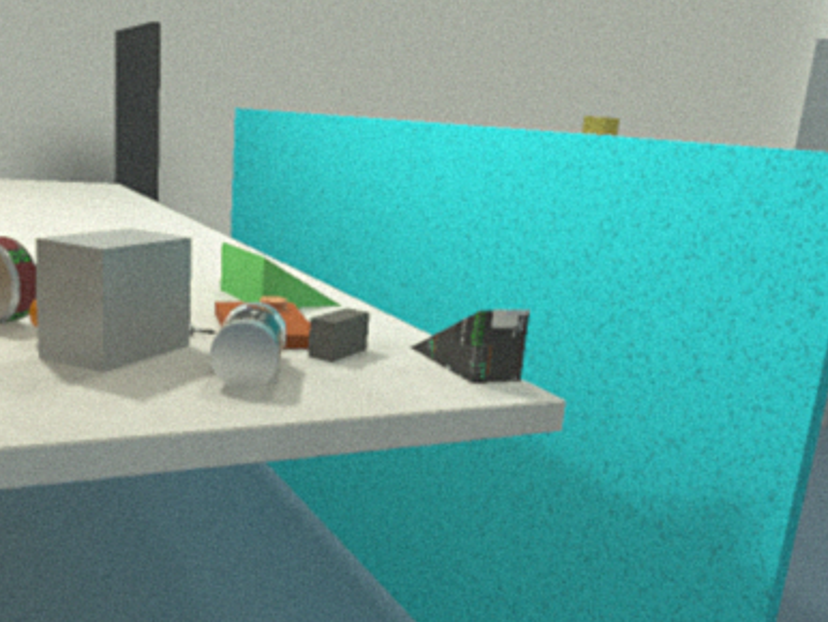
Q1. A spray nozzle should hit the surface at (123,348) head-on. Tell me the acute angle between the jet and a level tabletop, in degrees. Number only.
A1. 0

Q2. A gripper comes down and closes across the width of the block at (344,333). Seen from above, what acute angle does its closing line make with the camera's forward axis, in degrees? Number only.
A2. 64

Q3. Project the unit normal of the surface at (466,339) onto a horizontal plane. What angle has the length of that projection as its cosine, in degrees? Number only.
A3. 1

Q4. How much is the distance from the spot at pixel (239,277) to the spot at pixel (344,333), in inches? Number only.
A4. 11.1

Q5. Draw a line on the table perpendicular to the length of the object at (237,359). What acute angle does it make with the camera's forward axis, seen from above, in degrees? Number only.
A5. 86

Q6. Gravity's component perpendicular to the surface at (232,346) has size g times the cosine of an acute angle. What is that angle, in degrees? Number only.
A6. 90

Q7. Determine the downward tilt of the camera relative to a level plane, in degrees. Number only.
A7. 12

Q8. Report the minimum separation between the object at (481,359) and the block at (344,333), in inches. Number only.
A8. 1.9

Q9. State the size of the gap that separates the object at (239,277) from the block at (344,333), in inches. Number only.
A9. 6.7

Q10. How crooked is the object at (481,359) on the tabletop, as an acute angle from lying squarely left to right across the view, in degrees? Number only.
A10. 64

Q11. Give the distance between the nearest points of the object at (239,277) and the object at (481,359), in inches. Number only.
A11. 7.8

